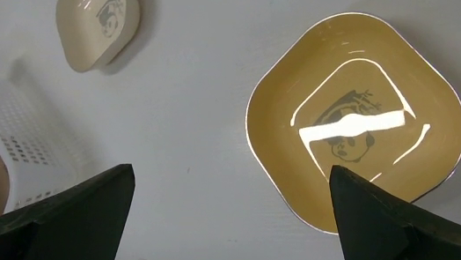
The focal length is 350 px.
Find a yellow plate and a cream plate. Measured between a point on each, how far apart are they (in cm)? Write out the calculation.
Yellow plate: at (352, 99), depth ≈ 27.7 cm
Cream plate: at (98, 8), depth ≈ 47.9 cm
Difference across the image ≈ 32.5 cm
Depth difference = 47.9 - 27.7 = 20.2 cm
Total distance = √(difference across the image² + depth difference²) = √(32.5² + 20.2²) = 38.3 cm
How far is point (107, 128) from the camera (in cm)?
46.4
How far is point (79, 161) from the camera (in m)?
0.503
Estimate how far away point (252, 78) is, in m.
0.333
